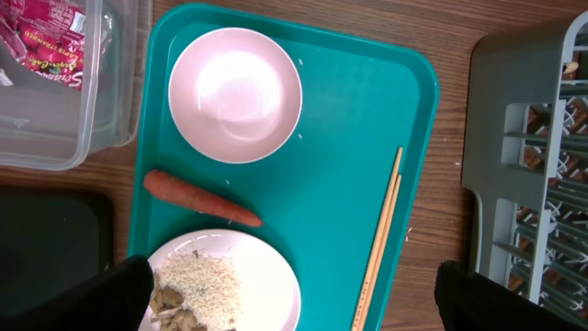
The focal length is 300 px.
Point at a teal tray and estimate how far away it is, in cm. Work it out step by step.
Position in the image: (313, 188)
Opposite edges: (139, 139), (412, 203)
Span in the image = sqrt((412 - 139)**2 + (203 - 139)**2) = 280 px
Physical span ~ 30.4 cm
Distance = focal length * physical span / span in the image = 300 * 30.4 / 280 = 32.6 cm
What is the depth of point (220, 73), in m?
0.30
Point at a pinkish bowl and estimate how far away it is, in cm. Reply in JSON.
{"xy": [235, 87], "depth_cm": 30.9}
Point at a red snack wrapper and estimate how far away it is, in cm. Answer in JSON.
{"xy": [41, 23], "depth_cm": 26.6}
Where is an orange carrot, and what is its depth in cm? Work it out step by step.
Position in the image: (172, 189)
Opposite edges: (144, 177), (254, 227)
Span in the image = sqrt((254 - 144)**2 + (227 - 177)**2) = 121 px
Physical span ~ 12.3 cm
Distance = focal length * physical span / span in the image = 300 * 12.3 / 121 = 30.5 cm
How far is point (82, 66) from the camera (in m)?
0.27
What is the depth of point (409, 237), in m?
0.37
